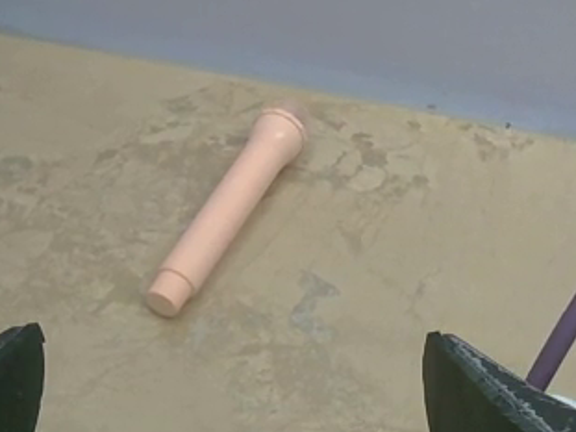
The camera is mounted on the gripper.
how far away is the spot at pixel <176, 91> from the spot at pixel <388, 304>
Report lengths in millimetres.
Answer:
approx. 287mm
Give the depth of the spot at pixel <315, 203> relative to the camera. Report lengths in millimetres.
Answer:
approx. 604mm
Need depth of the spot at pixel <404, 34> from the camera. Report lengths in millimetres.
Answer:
approx. 703mm
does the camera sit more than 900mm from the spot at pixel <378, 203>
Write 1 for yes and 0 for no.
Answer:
0
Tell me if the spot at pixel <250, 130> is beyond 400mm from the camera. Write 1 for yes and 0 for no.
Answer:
1
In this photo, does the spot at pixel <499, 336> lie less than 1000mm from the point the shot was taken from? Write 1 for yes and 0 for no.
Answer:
1
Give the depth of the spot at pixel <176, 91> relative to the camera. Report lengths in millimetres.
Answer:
approx. 674mm
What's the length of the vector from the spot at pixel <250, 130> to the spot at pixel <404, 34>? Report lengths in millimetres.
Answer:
approx. 183mm
